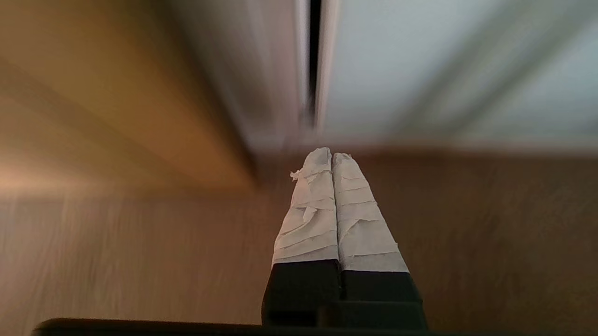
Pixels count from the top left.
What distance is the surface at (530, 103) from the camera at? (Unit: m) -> 0.641 meters or so.
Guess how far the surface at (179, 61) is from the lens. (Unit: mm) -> Somewhere near 316 millimeters.
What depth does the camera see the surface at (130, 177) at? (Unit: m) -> 0.704 meters, roughly.
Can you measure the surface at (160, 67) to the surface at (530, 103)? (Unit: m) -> Roughly 0.719 meters.
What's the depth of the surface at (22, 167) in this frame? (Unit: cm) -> It's about 63.8 centimeters away.
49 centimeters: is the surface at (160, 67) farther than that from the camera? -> no
